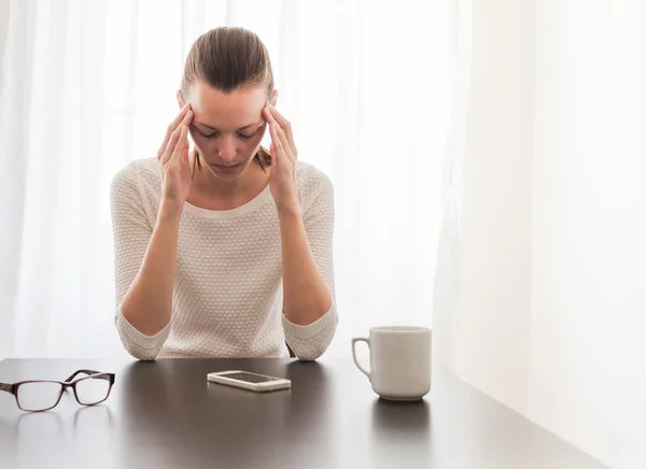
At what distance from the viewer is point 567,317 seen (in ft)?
7.41

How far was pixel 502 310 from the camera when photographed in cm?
251

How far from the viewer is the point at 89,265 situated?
7.56 ft

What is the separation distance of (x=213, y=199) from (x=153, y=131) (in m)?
0.89

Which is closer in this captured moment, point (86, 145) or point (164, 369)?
point (164, 369)

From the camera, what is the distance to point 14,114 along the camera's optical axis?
2.27 meters

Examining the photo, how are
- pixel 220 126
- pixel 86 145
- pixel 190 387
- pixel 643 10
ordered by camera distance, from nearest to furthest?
pixel 190 387, pixel 220 126, pixel 643 10, pixel 86 145

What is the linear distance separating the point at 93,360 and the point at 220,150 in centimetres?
43

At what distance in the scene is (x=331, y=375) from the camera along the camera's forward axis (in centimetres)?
104

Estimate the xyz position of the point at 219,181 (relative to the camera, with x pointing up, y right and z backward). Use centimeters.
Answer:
(12, -23, -157)

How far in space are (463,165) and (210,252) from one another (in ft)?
3.97

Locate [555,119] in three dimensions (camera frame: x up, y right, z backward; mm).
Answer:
(377, 764, -2379)

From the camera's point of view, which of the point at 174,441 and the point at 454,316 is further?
the point at 454,316

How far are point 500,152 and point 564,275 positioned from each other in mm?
493

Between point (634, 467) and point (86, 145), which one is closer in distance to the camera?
point (634, 467)

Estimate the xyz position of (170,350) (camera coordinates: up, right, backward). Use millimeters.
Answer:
(-237, -312, -1481)

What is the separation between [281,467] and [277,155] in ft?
2.93

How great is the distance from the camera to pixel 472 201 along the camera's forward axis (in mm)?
2486

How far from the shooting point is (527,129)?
8.23 feet

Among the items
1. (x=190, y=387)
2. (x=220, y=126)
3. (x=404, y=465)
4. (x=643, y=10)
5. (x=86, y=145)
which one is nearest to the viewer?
(x=404, y=465)

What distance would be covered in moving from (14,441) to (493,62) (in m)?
2.17

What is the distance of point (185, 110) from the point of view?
4.45 ft

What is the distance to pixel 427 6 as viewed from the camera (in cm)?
248
